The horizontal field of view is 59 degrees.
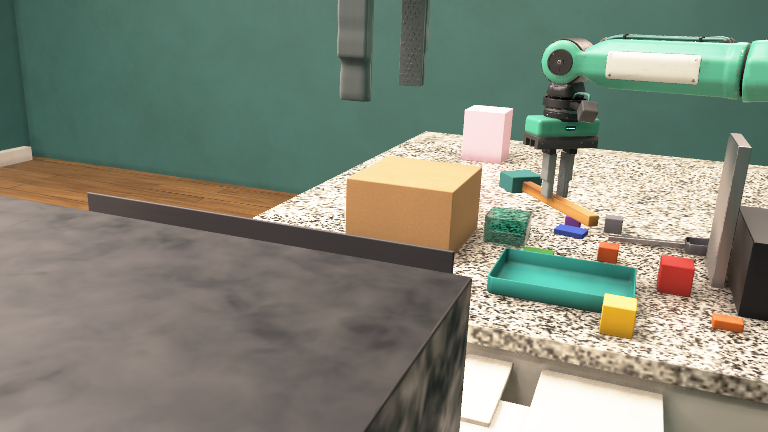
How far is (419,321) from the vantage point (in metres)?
0.43

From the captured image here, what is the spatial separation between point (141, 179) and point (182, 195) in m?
0.53

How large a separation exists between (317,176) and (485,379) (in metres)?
3.56

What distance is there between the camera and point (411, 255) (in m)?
0.72

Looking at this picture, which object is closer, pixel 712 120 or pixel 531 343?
pixel 531 343

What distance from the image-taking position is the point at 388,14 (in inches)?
155.60

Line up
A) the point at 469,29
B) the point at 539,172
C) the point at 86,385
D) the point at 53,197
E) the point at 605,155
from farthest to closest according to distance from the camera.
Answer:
the point at 53,197
the point at 469,29
the point at 605,155
the point at 539,172
the point at 86,385

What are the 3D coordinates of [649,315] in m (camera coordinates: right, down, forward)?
(0.399, 0.150, 1.018)

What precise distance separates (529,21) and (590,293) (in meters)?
2.89

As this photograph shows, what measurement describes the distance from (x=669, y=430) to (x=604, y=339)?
0.14 meters

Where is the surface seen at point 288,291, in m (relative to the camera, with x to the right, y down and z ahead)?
(-0.065, 0.052, 0.462)

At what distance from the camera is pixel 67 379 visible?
34.6 cm

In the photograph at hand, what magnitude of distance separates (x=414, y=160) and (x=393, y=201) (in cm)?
20.8

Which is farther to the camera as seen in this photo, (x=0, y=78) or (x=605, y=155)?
(x=0, y=78)

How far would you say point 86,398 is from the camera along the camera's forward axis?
0.33m

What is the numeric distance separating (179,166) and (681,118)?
3.25 metres

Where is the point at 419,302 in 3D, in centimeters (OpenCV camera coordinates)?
(2.4, 5.8, 45.3)

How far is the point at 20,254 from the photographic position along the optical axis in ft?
1.67

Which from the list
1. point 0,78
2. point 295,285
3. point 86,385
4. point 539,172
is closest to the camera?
point 86,385

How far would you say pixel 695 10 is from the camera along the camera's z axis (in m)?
3.39

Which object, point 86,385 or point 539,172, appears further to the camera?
point 539,172

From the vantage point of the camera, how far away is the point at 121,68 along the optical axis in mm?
4736

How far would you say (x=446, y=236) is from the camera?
118.4 centimetres
